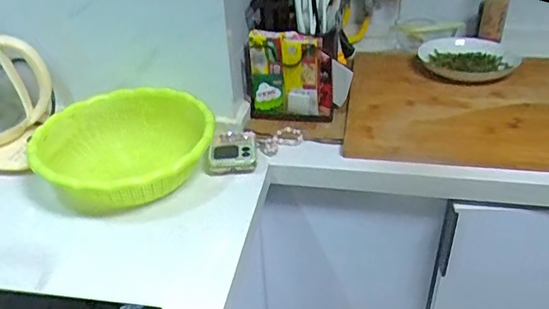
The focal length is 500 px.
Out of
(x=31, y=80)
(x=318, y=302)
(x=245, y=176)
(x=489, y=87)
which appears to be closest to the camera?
(x=245, y=176)

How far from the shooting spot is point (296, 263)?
103.1cm

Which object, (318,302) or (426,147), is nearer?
(426,147)

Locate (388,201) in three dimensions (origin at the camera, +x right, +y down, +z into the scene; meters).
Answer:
(0.192, 0.079, 0.836)

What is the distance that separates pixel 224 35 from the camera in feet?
2.673

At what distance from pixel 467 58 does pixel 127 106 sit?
0.745m

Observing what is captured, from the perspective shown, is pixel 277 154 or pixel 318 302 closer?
pixel 277 154

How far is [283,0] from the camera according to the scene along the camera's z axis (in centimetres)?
94.0

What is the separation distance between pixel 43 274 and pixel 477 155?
2.235 feet

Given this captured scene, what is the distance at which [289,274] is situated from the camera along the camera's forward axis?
3.449 ft

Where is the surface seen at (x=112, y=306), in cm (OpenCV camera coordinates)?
(-18.8, 17.6, 57.6)

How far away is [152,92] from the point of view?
85.2 centimetres

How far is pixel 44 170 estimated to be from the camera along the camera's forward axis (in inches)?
27.21

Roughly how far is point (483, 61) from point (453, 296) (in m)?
0.519

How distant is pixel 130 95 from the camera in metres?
0.860

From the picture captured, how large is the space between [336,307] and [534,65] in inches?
28.10

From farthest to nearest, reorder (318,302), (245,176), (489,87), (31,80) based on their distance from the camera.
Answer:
(318,302) → (489,87) → (31,80) → (245,176)

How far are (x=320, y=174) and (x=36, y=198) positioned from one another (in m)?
0.449

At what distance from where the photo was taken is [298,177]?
83.0 cm

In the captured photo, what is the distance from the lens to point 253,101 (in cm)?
94.4

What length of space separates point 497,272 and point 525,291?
0.319 ft

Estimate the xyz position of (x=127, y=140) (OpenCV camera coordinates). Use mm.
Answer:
(-251, -23, 848)
